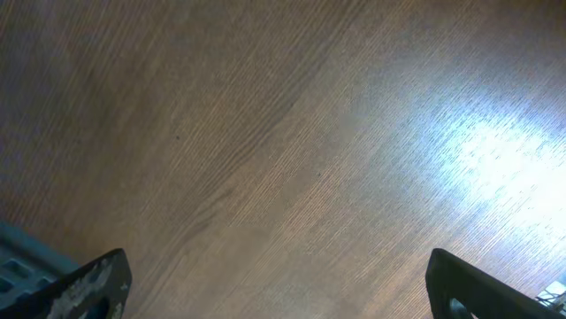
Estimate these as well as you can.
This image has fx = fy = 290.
Check whether the distance from the camera to the spot at [219, 41] is below 40 centimetres. Answer: Yep
Distance of the spot at [18, 250] from the lens (centimetres)? Answer: Approx. 32.5 centimetres
Please tell me the depth of the spot at [225, 168] as seen from the camera. Use centimetres. Answer: Approx. 31.4 centimetres
From this vantage point, how far off is the spot at [340, 130] (centimetres)? Answer: Approx. 30.1 centimetres
Is distance camera to the spot at [76, 101] smaller than 60 centimetres? Answer: Yep
